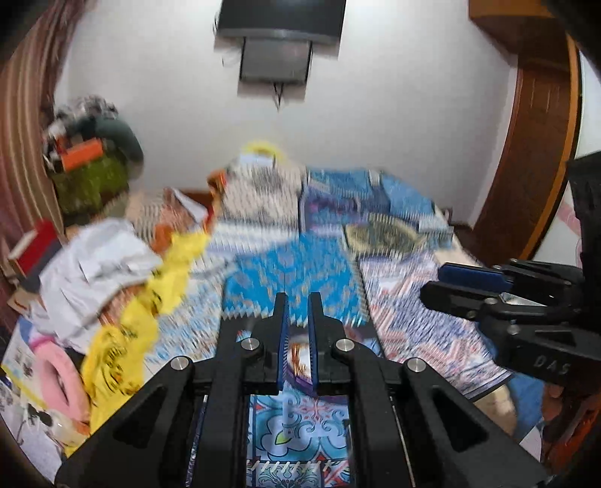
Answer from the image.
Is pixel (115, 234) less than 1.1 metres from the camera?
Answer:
Yes.
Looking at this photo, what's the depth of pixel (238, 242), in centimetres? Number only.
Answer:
55.9
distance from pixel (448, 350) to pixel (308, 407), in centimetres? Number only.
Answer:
19.4
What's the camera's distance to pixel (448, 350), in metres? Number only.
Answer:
0.238
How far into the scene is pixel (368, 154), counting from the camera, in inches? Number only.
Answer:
59.1
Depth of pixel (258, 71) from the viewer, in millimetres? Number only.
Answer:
1048
